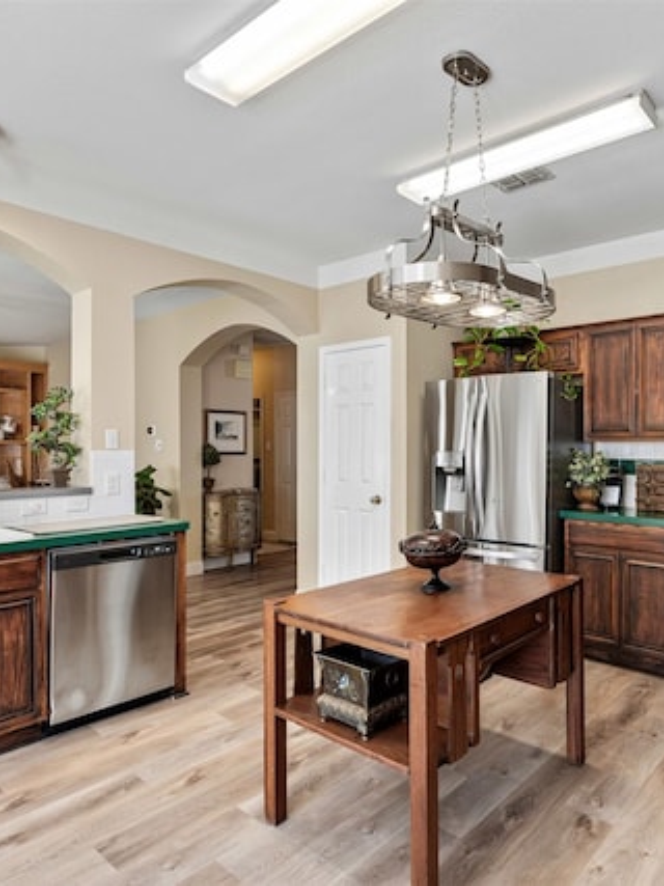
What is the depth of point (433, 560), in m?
2.318
